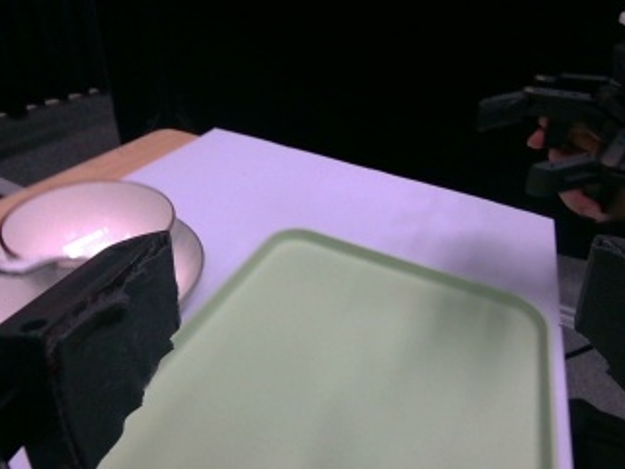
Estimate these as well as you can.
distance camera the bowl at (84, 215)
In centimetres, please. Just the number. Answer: 35.8
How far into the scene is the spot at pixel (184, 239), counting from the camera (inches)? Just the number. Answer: 15.3
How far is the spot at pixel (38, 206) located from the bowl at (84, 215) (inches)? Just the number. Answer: 1.3
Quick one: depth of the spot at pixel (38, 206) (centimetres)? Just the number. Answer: 33.6
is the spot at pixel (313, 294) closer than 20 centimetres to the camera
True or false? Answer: False.
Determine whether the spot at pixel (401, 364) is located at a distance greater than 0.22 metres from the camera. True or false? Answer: True.
